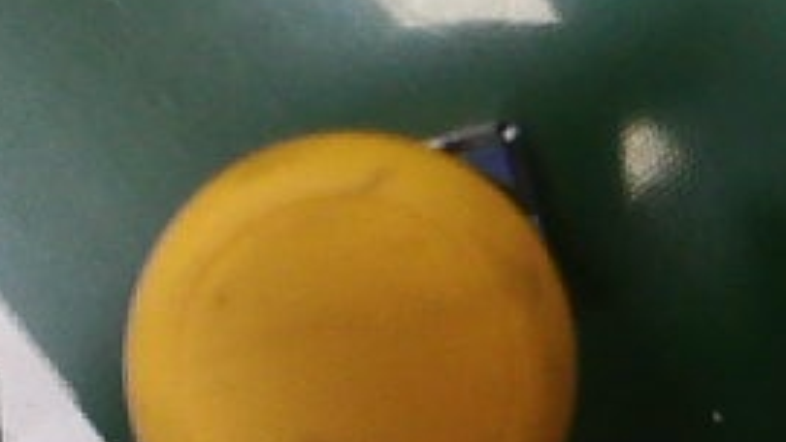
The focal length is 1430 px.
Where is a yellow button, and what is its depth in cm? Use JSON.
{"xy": [350, 350], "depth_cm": 11.9}
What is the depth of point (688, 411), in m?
0.190
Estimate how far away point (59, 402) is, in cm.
27.2
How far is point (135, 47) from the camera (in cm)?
19.8
